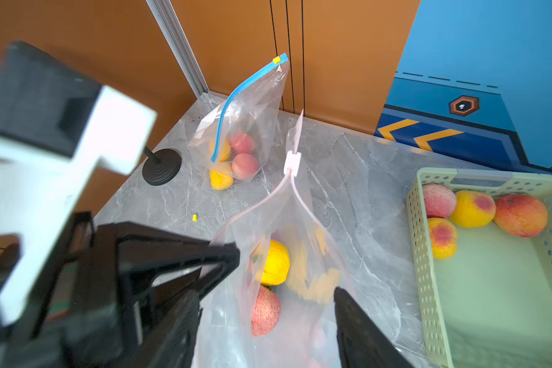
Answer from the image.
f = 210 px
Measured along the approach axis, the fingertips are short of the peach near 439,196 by twenty-six centimetres.
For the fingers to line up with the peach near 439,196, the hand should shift thirty-one centimetres to the right.
